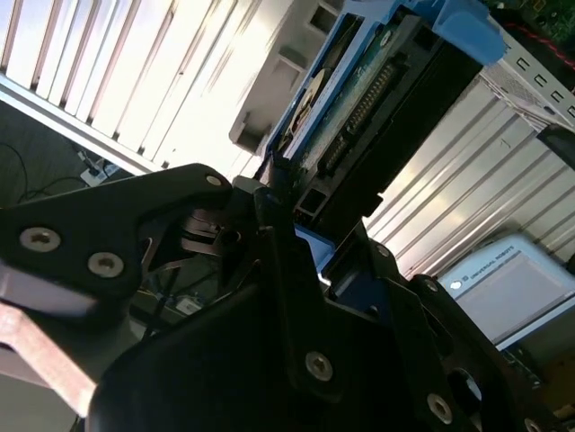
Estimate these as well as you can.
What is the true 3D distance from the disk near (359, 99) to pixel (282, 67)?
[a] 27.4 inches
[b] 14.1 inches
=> b
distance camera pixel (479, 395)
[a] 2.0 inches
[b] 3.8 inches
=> b
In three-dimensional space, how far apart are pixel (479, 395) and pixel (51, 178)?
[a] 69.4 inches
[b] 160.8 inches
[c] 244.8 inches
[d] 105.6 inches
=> a
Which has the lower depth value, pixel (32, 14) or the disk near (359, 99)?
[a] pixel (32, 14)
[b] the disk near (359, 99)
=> b
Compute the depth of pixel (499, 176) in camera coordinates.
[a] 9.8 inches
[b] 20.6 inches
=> b
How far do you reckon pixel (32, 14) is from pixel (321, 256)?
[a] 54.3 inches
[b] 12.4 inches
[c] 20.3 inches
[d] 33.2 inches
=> c
